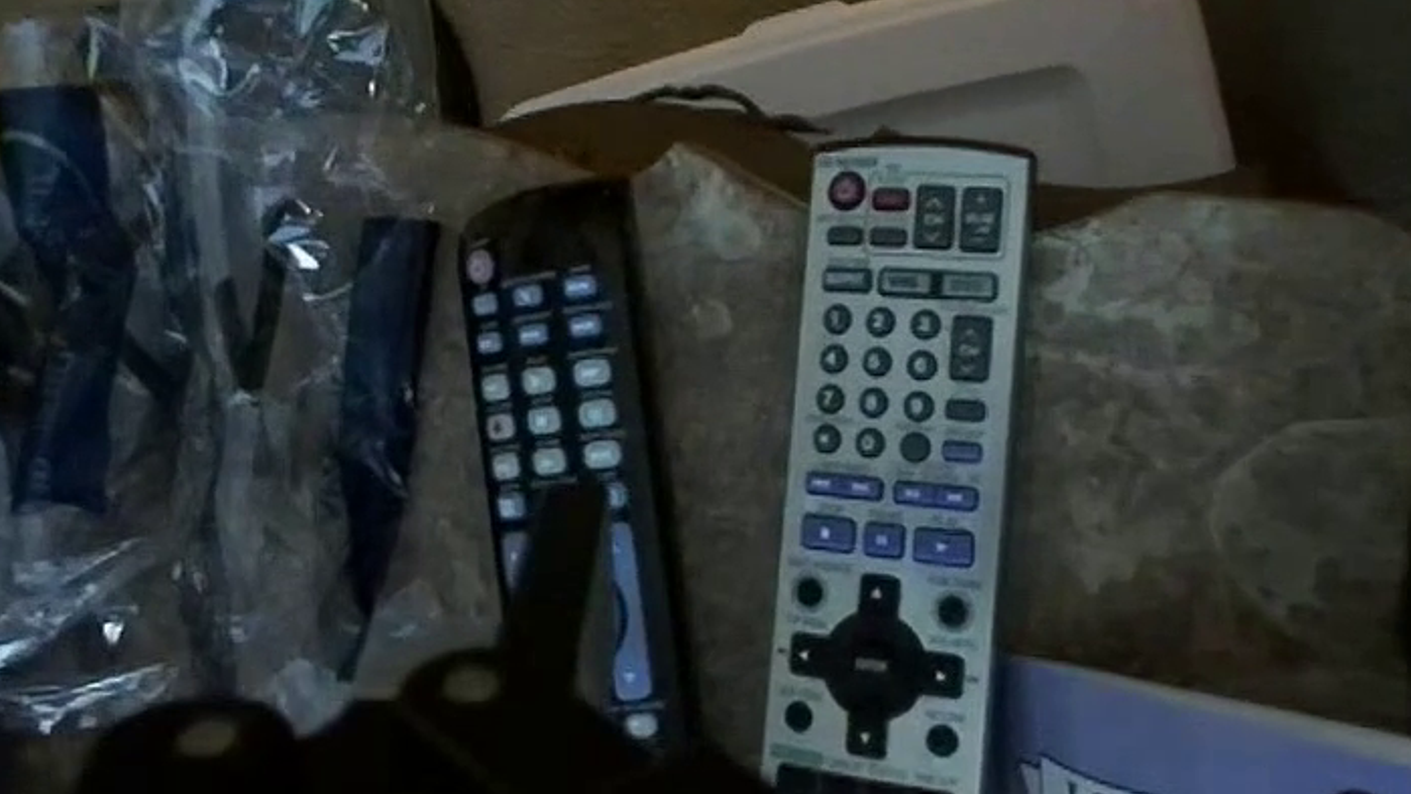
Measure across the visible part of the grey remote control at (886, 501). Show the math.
Actual size ~ 5.0 cm
Endpoints: (785, 493), (1007, 511)
Size in pixels = sqrt((1007 - 785)**2 + (511 - 493)**2) = 223 px
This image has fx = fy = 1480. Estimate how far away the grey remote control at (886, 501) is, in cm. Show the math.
Depth = focal length * actual size / size in pixels = 1480 * 5.0 / 223 = 33.2 cm
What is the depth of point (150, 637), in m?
0.391
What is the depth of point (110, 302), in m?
0.382
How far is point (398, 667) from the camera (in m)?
0.390
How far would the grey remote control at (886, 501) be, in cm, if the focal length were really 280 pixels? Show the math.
Depth = focal length * actual size / size in pixels = 280 * 5.0 / 223 = 6.3 cm
